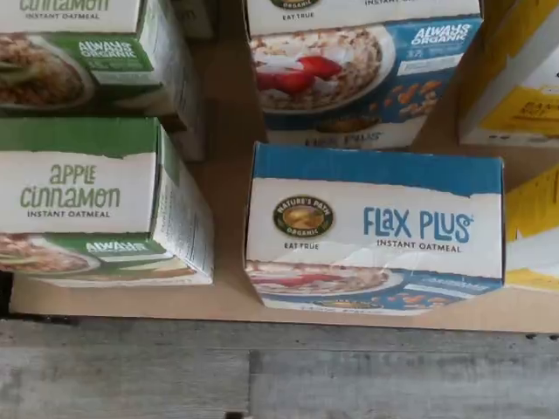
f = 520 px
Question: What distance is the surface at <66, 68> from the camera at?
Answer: ~31 cm

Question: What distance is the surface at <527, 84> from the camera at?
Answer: ~35 cm

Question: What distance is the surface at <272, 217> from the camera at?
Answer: ~26 cm

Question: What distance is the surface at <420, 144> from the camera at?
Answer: ~47 cm

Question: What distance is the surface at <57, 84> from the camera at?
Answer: ~33 cm

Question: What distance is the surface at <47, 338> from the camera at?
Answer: ~52 cm

